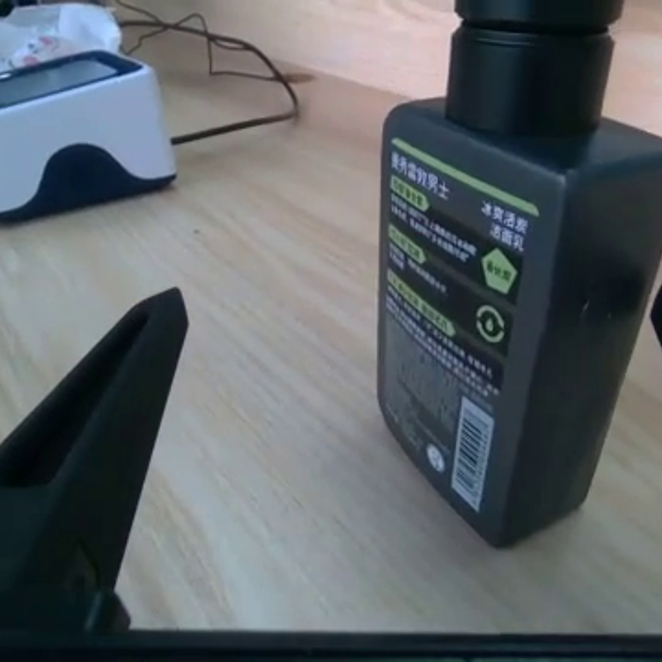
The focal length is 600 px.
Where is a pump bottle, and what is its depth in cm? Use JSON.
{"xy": [525, 315], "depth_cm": 11.7}
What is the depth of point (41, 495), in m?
0.072
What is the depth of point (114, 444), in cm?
8.8
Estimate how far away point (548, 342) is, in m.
0.117
